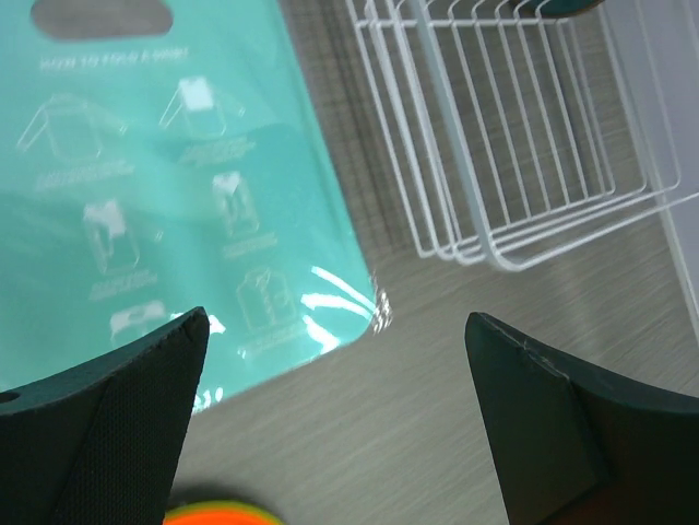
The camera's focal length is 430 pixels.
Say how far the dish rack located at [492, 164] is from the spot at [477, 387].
0.325 metres

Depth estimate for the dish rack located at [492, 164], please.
0.417 metres

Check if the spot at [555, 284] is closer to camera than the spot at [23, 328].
no

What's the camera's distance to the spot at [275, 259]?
0.315 metres

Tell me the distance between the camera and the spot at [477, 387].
0.138 metres

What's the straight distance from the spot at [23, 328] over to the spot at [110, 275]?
0.054 metres

